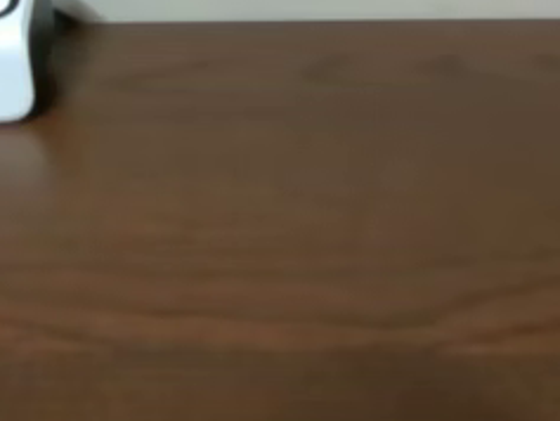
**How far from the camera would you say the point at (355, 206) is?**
41.0 cm

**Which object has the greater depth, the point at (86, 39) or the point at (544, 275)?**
The point at (86, 39)

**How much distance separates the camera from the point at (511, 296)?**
35.3 cm

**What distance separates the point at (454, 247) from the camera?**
38.1 cm

